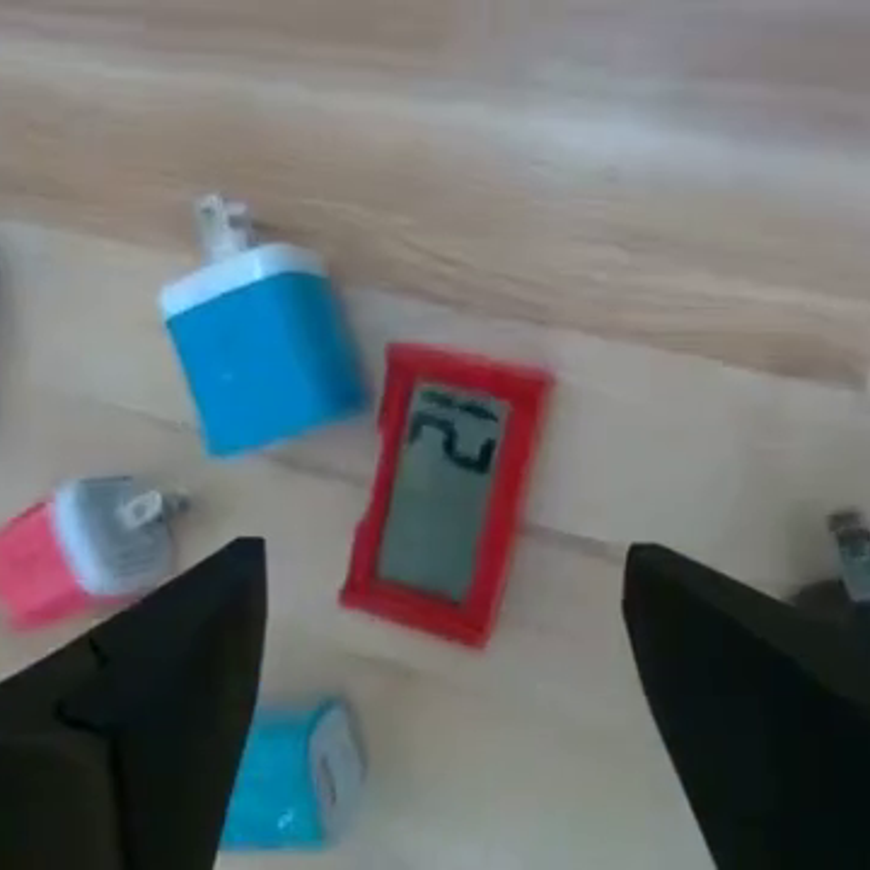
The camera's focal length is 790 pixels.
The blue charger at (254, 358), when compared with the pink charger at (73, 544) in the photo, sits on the right.
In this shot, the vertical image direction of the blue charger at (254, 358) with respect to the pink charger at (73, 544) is up.
